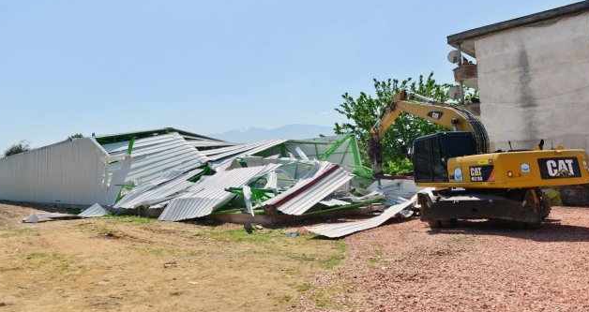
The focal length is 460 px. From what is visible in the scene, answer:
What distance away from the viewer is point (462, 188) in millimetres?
11004

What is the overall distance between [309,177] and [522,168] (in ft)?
24.2

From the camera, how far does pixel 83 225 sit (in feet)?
47.0

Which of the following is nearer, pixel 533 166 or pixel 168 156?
pixel 533 166

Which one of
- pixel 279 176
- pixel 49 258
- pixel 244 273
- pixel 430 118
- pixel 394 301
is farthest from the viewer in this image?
pixel 279 176

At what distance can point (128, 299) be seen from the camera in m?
5.52

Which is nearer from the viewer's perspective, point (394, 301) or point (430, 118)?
point (394, 301)

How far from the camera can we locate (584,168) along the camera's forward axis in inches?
372

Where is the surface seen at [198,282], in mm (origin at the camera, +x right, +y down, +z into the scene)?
(-1319, 1737, 6298)

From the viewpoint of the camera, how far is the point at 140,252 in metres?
8.99

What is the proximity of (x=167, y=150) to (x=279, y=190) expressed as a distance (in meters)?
10.4

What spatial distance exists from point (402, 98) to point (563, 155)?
5653 millimetres

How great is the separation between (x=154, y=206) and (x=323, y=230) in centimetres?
786

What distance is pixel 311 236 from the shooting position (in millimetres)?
10815

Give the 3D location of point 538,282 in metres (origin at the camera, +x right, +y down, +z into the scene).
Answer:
(2.90, 1.50, 5.45)

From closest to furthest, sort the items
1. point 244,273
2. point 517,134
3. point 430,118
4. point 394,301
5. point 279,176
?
point 394,301
point 244,273
point 430,118
point 279,176
point 517,134

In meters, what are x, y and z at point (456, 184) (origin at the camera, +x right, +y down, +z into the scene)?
(3.70, 0.64, 10.50)

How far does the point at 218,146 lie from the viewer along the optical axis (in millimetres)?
26060

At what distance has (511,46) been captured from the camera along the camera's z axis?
807 inches

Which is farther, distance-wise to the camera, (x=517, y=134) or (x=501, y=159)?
(x=517, y=134)

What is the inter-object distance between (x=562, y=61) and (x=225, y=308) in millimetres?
19374

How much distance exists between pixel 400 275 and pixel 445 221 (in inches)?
195

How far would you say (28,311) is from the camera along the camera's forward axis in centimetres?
509
